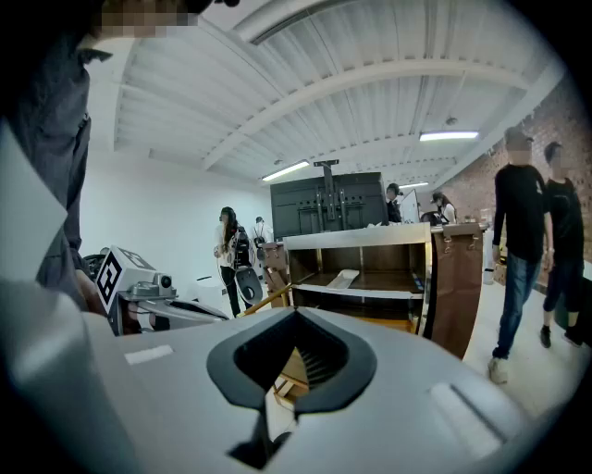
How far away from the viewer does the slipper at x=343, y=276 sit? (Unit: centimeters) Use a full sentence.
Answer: The camera sees the slipper at x=343, y=276 at a depth of 79.7 cm.
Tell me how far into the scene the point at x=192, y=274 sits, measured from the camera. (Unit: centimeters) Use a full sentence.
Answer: Seen from the camera, the point at x=192, y=274 lies at a depth of 225.2 cm.
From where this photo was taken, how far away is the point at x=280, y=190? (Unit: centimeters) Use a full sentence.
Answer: The point at x=280, y=190 is at a depth of 143.7 cm.
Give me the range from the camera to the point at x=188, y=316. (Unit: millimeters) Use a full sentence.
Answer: The point at x=188, y=316 appears at a camera distance of 110 mm.
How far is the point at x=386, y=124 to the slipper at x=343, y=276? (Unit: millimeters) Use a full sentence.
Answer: The point at x=386, y=124 and the slipper at x=343, y=276 sit about 2929 mm from each other.
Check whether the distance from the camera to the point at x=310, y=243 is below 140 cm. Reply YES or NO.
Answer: YES
